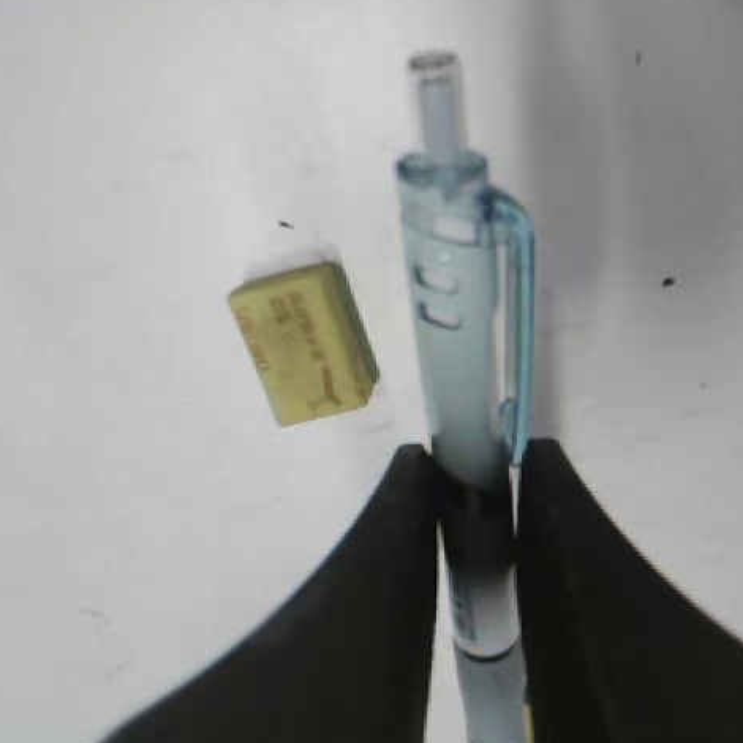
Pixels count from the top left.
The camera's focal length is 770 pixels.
Question: Jaw opening for the small yellow eraser? (in inches) A rough figure will do.
Answer: 1

Question: Which is closer: the pale-blue pen, the small yellow eraser?
Answer: pale-blue pen

Question: If you stretched a string from the small yellow eraser at column 302, row 343 straight to the pale-blue pen at column 459, row 309, how long would it be? (in inches) A rough figure will do.
Answer: 3

